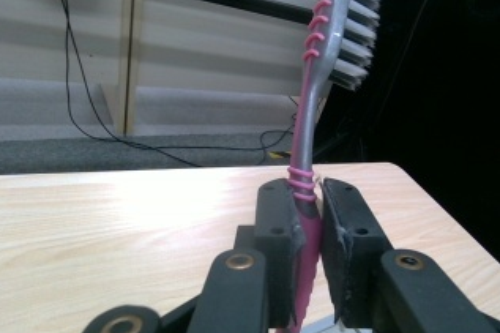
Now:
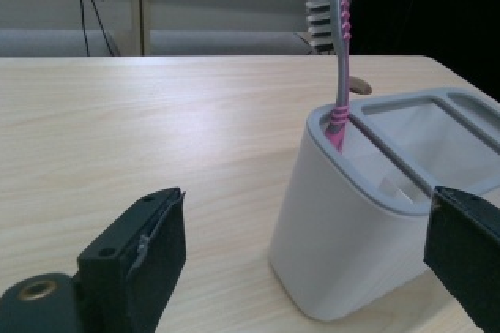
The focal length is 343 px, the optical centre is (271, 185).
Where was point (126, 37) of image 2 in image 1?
[111, 92]
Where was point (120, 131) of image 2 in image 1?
[26, 285]
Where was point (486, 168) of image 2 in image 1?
out of view
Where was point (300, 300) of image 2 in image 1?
out of view
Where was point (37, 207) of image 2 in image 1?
out of view
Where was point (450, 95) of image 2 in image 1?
hidden
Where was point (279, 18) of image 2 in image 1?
[267, 82]
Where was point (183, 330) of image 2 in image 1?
out of view
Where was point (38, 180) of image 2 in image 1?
out of view
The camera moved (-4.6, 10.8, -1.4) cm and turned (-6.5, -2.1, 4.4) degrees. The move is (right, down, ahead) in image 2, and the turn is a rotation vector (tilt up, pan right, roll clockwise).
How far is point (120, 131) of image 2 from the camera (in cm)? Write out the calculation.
In image 1: (26, 285)
Lens distortion: small
Corrected for the turn = (26, 285) rotated by (6.5, 2.1, -4.4) degrees = (57, 259)
Parallax in y = 259 - 131 = 128 px
Pixels from centre = 259 - 185 = 74 px
Depth = (focal length × move down - pixels from centre × move ahead) / parallax = (343 × 10.8 - 74 × (-1.4)) / 128 = (3704.4 - (-103.6)) / 128 = 3808 / 128 = 29.8 cm
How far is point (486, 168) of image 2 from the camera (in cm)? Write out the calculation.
In image 1: out of view, so can't triangulate
Depth ≈ 20.4 cm
